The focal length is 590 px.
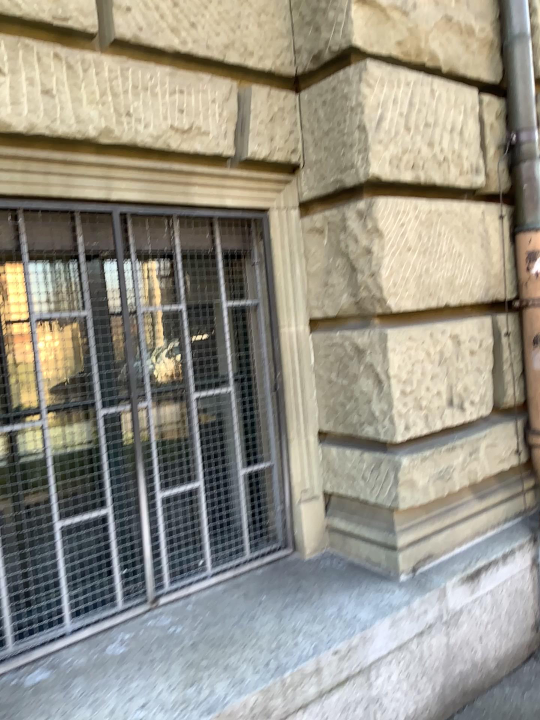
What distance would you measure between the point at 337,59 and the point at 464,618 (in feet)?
7.53

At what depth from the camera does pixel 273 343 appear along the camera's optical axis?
104 inches

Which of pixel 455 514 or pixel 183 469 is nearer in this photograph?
pixel 183 469

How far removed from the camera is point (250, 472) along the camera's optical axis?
2.64 metres

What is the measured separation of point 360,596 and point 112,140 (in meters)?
1.88

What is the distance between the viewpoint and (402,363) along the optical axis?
2.33 meters

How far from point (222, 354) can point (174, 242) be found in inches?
19.6

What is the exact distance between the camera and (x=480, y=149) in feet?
8.82

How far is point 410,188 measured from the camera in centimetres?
239

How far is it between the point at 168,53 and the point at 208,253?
765 millimetres

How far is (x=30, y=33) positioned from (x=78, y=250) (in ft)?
2.30

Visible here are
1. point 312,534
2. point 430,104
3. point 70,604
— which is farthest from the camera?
point 312,534

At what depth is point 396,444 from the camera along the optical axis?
239 cm

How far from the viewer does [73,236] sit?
2.13m

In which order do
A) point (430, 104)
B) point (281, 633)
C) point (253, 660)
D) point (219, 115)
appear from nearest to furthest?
1. point (253, 660)
2. point (281, 633)
3. point (219, 115)
4. point (430, 104)

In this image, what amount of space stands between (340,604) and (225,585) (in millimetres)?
496

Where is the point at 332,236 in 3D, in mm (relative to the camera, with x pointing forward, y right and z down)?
(2441, 259, -476)

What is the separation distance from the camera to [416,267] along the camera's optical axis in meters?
2.42

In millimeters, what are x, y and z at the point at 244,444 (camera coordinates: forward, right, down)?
(2604, -106, 404)

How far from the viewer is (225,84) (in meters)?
2.33

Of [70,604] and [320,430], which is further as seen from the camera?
[320,430]

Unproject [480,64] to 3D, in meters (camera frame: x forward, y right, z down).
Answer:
(2.70, 0.97, -1.31)

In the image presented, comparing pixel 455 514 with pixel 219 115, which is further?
pixel 455 514
